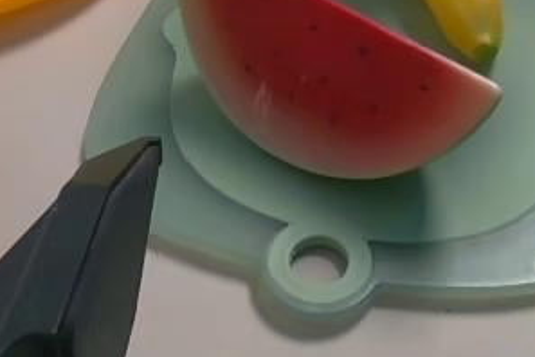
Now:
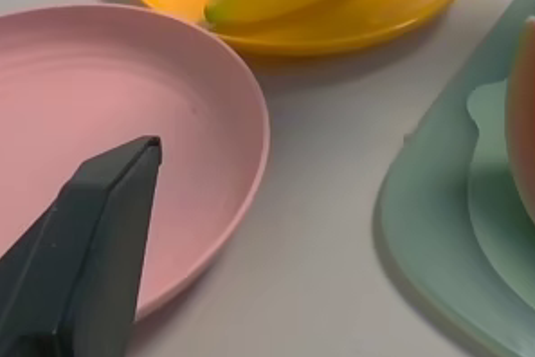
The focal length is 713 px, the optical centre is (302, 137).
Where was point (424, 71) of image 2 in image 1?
[120, 7]
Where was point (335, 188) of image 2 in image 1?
[40, 142]
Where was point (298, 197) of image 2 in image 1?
out of view
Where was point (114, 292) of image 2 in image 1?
on the gripper
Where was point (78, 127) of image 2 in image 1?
out of view
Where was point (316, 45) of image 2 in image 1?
out of view
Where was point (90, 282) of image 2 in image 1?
on the gripper
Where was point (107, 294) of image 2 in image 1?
on the gripper
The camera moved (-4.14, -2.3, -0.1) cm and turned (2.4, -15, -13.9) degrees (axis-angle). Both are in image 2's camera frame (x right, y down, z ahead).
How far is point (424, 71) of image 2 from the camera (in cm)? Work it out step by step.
Same point in image 1: (120, 7)
Lens distortion: small
Corrected for the turn = (120, 7) rotated by (-2.4, 15, 13.9) degrees = (341, 24)
Shift in x = 341 - 424 = -83 px
Pixels from centre = 341 - 302 = 39 px
Depth = (focal length · move right - pixels from centre · move ahead) / shift = (713 · (-4.14) - 39 · (-0.1)) / (-83) = (-2951.82 - (-3.9)) / (-83) = -2947.92 / (-83) = 35.5 cm
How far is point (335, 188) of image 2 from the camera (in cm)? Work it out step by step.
Same point in image 1: (40, 142)
Lens distortion: small
Corrected for the turn = (40, 142) rotated by (-2.4, 15, 13.9) degrees = (238, 133)
Shift in x = 238 - 335 = -97 px
Pixels from centre = 238 - 302 = -64 px
Depth = (focal length · move right - pixels from centre · move ahead) / shift = (713 · (-4.14) - (-64) · (-0.1)) / (-97) = (-2951.82 - 6.4) / (-97) = -2958.22 / (-97) = 30.5 cm
